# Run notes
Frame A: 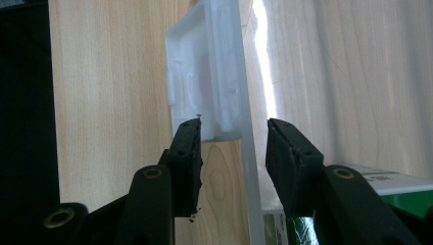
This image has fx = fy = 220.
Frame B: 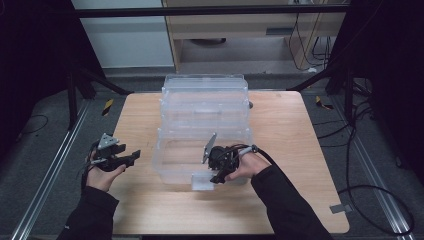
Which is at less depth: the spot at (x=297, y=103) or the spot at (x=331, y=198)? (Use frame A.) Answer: The spot at (x=331, y=198)
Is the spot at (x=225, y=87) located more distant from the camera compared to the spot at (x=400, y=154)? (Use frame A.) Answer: No
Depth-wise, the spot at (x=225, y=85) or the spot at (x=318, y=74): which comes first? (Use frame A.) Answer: The spot at (x=225, y=85)
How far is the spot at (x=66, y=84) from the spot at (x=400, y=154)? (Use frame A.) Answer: About 28.1 cm
